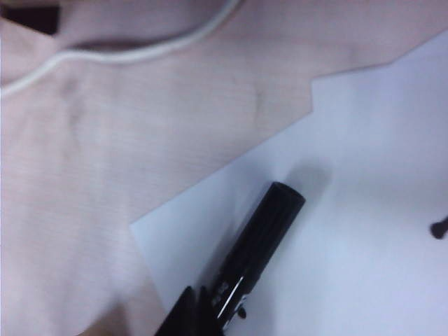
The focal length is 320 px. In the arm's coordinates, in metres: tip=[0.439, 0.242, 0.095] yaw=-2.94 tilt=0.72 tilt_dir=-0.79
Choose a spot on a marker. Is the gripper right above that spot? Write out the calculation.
Marker: at (260, 242)
Going straight down, the gripper lands at: (245, 263)
Error right in the image ≈ 0.006 m
Error up in the image ≈ 0.009 m
Image right, in the arm's axes = (cos(yaw), sin(yaw)) = (cos(-2.94), sin(-2.94)) = (-0.980, -0.200)
Image up, in the arm's axes = (-sin(yaw), cos(yaw)) = (0.200, -0.980)
Move = error right * image right + error up * image up = 0.006 * (-0.980, -0.200) + 0.009 * (0.200, -0.980) = (-0.004, -0.010) m
New position = tip + move = (0.439, 0.242) + (-0.004, -0.010) = (0.435, 0.232) m
Length of the move = sqrt((-0.004)^2 + (-0.010)^2) = 0.011 m
Lined up (within 0.02 m)? 0.011 < 0.02, so yes
